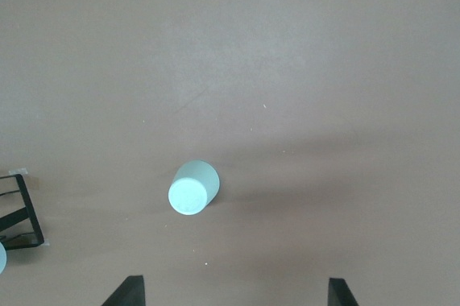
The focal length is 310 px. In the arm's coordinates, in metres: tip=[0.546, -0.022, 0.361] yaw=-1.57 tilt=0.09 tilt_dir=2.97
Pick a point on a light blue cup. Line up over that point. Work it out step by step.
Light blue cup: at (194, 188)
Going straight down, the gripper lands at: (254, 162)
Offset right in the image ≈ -0.084 m
Offset up in the image ≈ -0.021 m
Image right, in the arm's axes = (cos(yaw), sin(yaw)) = (cos(-1.57), sin(-1.57)) = (0.001, -1.000)
Image up, in the arm's axes = (-sin(yaw), cos(yaw)) = (1.000, 0.001)
Move = offset right * image right + offset up * image up = -0.084 * (0.001, -1.000) + (-0.021) * (1.000, 0.001) = (-0.021, 0.084) m
Target = tip + move = (0.546, -0.022) + (-0.021, 0.084) = (0.525, 0.062) m
Distance to move = sqrt((-0.021)^2 + 0.084^2) = 0.087 m
Lined up to begin with (within 0.02 m)? 0.087 >= 0.02, so no
